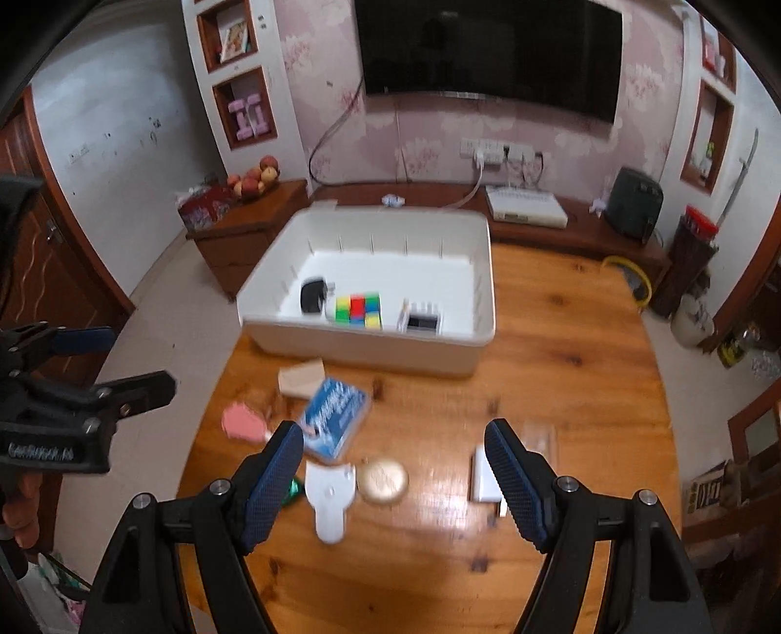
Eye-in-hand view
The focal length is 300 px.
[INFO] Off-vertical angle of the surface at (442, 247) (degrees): 7
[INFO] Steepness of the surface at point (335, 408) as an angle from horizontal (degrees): 0
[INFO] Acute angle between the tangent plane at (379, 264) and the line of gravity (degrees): 87
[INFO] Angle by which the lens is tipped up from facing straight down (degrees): 42
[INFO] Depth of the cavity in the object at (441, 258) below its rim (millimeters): 80
